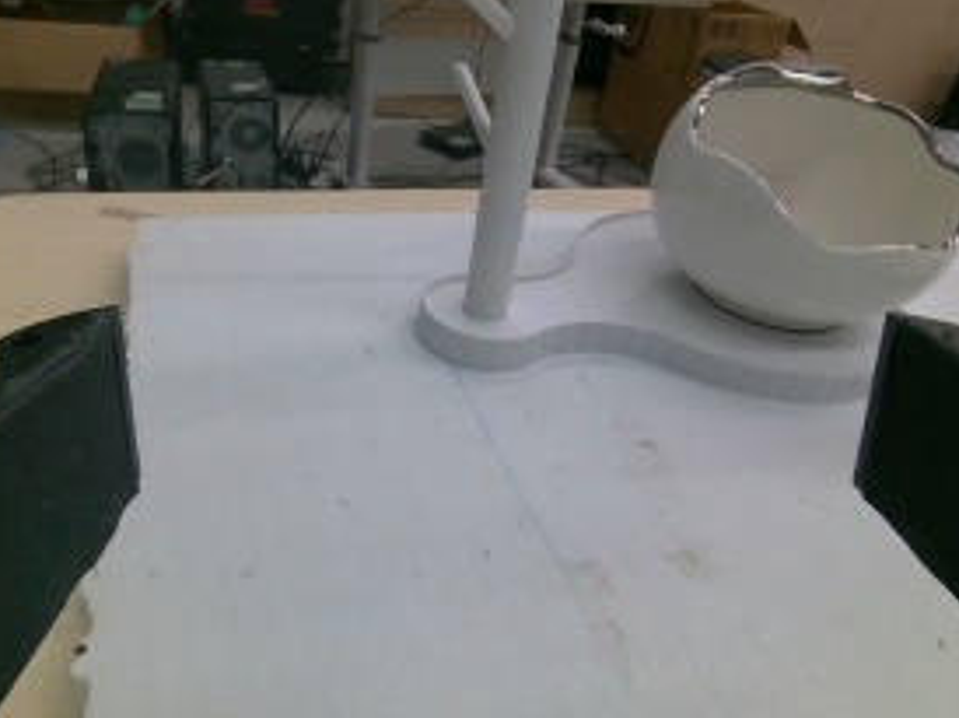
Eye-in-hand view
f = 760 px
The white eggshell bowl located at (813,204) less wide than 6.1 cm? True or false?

False.

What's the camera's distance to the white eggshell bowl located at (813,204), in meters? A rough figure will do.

0.40 m.

